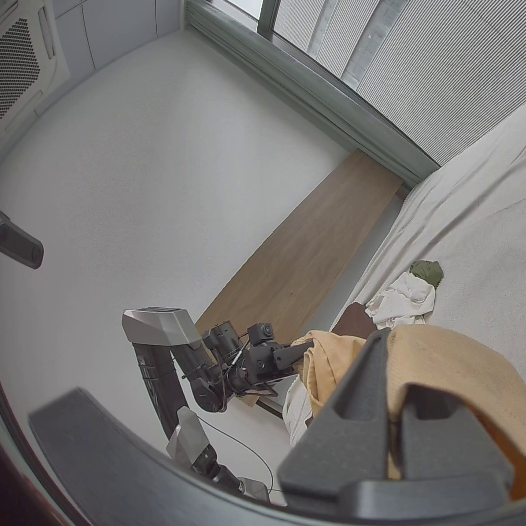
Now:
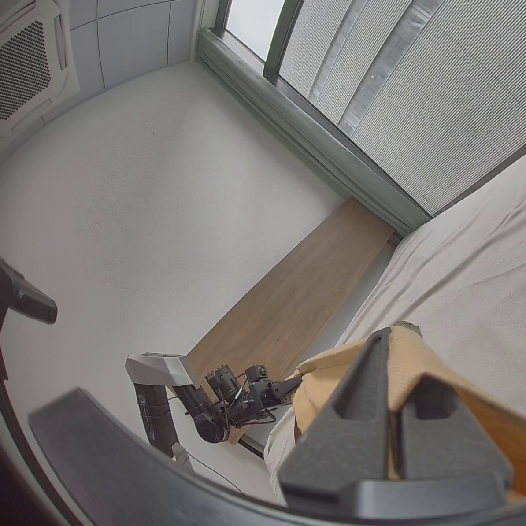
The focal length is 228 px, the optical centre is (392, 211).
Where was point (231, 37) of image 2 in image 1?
[220, 0]
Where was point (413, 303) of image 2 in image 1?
[430, 242]
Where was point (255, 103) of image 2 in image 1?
[252, 62]
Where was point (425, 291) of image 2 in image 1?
[442, 229]
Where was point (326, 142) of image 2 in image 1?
[328, 93]
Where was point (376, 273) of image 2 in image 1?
[387, 225]
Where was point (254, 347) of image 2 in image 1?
[267, 304]
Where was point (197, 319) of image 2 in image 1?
[208, 281]
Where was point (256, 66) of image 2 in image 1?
[249, 25]
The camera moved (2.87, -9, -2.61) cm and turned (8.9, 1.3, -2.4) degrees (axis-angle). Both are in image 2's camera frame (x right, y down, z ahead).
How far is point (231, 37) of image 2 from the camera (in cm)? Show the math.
Same point in image 1: (220, 0)
Lens distortion: too large to triangulate
Depth by eye ≈ 142.8 cm
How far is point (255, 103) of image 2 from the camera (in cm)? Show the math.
Same point in image 1: (252, 62)
Lens distortion: too large to triangulate
Depth by eye ≈ 141.5 cm
